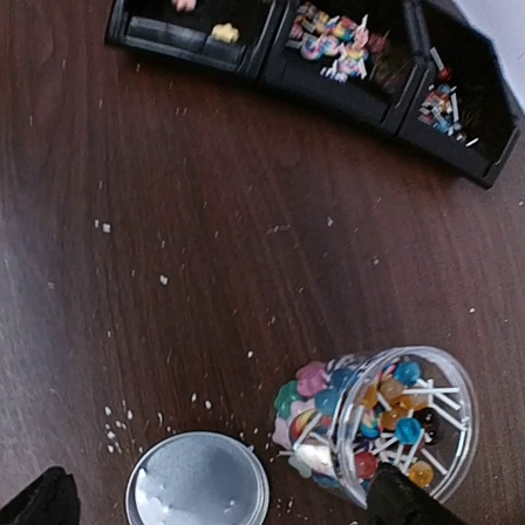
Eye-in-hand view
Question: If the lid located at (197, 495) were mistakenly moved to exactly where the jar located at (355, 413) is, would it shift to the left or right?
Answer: right

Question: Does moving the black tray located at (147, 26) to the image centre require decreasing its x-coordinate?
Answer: no

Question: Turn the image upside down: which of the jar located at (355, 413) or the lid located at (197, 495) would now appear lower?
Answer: the jar

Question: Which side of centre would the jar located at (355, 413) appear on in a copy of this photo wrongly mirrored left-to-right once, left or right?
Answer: left

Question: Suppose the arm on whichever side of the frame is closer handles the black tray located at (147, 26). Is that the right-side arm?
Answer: no

